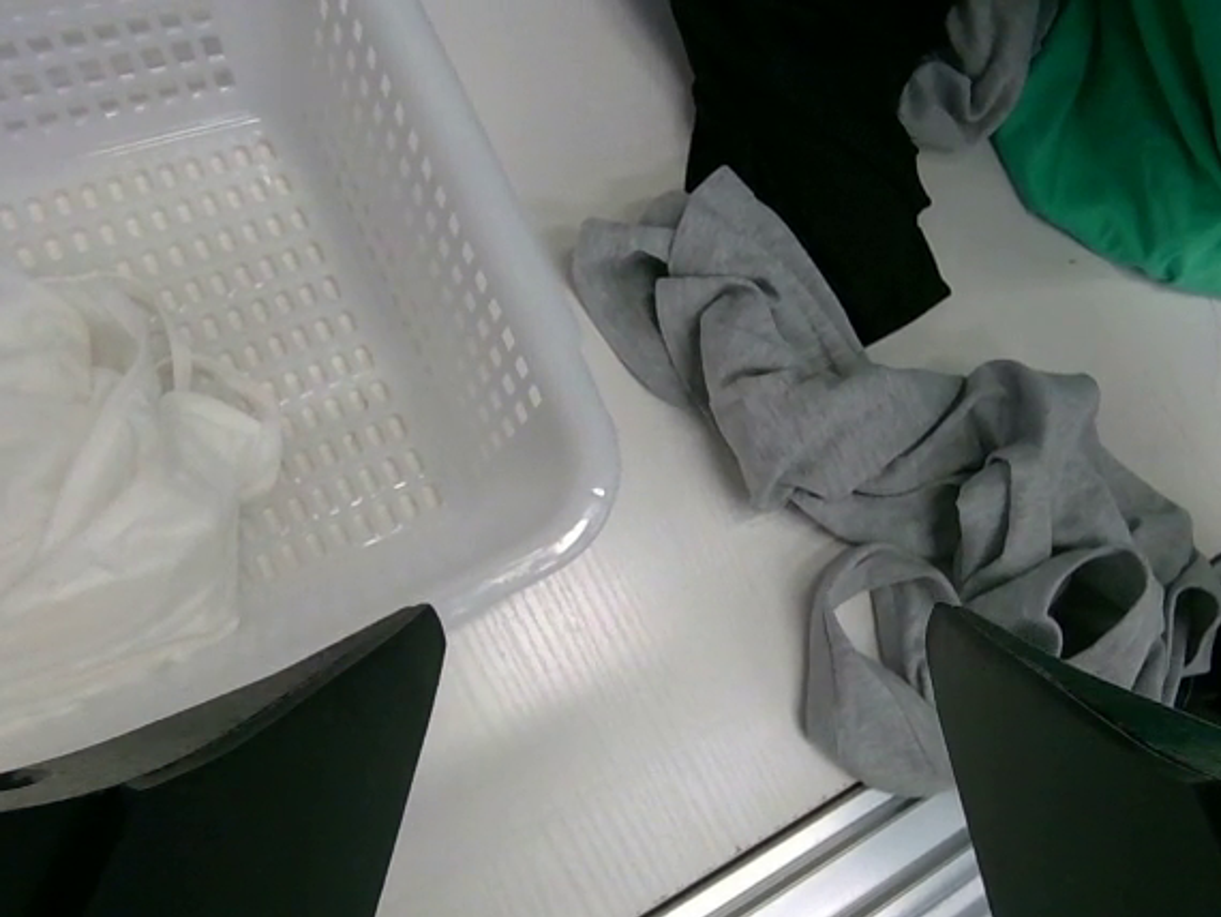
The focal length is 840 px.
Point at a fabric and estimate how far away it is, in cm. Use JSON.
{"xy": [958, 97], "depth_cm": 42.5}
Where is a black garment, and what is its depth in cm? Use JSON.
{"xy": [802, 80], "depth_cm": 37.8}
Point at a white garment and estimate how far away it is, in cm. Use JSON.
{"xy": [125, 472], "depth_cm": 25.9}
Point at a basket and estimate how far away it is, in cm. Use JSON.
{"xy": [279, 161], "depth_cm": 34.0}
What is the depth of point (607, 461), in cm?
25.8
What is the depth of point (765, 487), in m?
0.36
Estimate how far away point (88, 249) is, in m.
0.31
